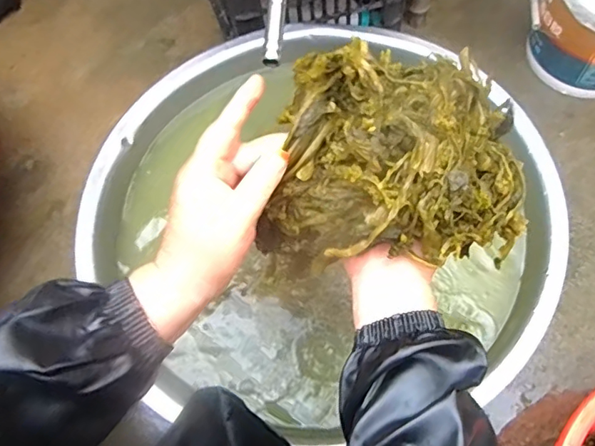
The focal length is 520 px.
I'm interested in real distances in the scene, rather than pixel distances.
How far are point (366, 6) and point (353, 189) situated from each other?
2.145 ft

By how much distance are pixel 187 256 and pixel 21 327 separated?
10.0 centimetres

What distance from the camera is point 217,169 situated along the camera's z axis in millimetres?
362

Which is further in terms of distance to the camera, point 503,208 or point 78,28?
point 78,28

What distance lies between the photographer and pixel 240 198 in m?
0.360

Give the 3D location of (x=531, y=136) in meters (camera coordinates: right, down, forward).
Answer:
(0.350, -0.130, 0.734)

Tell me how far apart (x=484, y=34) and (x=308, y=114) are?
84.2 centimetres

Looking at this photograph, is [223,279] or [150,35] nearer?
[223,279]

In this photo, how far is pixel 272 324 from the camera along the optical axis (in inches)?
27.78

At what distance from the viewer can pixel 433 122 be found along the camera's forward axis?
0.348 metres

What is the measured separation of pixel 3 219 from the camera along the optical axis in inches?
38.03

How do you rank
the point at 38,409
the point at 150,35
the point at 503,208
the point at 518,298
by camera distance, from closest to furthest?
the point at 38,409, the point at 503,208, the point at 518,298, the point at 150,35

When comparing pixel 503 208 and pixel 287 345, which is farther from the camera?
pixel 287 345

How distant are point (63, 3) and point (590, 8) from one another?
104.2 cm

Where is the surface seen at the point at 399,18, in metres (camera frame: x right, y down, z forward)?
(0.195, -0.391, 0.960)

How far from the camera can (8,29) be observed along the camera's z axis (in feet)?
3.742

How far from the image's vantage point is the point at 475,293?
0.706 meters

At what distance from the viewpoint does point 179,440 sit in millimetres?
489

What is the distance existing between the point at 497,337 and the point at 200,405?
387 mm

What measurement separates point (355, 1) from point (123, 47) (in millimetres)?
491

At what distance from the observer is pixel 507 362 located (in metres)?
0.609

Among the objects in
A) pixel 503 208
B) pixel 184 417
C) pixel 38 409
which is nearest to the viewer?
pixel 38 409

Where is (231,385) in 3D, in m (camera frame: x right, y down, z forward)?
(-0.079, 0.203, 0.666)
